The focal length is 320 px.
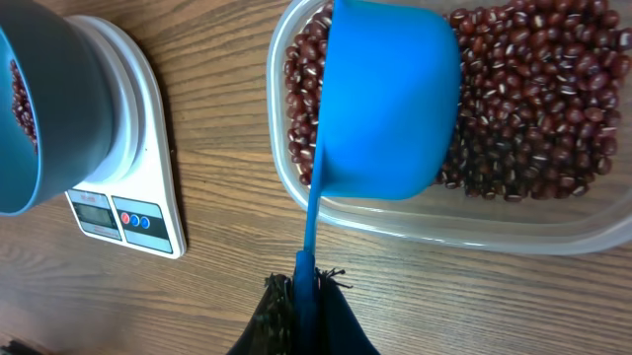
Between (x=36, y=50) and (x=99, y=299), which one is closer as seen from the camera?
(x=36, y=50)

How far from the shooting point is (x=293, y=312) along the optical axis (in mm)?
70

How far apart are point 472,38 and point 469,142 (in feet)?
0.166

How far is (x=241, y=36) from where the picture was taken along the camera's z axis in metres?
0.235

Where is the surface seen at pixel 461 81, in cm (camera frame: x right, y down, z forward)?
(7.7, -4.9, 16.6)

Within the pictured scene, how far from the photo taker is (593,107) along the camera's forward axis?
133 mm

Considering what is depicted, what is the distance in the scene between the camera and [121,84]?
0.803ft

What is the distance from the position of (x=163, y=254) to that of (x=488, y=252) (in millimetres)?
285

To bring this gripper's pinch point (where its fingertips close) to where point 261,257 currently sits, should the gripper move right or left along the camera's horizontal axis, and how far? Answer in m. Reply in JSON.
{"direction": "left", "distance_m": 0.046}

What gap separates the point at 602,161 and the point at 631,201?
63 millimetres

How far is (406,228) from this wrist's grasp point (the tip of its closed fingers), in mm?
69

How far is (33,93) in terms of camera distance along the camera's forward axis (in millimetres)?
184

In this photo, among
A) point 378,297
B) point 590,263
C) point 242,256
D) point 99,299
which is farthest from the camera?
point 99,299

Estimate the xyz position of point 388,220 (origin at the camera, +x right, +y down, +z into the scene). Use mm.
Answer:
(36, 21, 153)

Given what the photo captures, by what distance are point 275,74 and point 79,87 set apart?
0.152 m

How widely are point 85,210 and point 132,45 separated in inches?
7.61

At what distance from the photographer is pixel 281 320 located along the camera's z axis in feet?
0.213

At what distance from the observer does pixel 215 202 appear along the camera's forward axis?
288mm

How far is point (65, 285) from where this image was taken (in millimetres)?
443

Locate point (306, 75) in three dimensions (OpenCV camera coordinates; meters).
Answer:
(-0.003, -0.048, 0.153)

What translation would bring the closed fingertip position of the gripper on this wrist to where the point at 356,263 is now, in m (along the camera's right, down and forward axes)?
(0.034, 0.032, 0.150)

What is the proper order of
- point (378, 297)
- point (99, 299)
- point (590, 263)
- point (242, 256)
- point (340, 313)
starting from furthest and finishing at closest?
point (99, 299)
point (242, 256)
point (378, 297)
point (590, 263)
point (340, 313)

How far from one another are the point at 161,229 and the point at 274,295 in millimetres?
261

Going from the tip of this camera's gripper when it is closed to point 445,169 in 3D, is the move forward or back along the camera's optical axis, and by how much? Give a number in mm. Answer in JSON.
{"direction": "forward", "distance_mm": 75}

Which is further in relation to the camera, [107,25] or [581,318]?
[107,25]

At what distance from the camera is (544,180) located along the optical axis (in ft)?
0.473

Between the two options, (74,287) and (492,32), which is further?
(74,287)
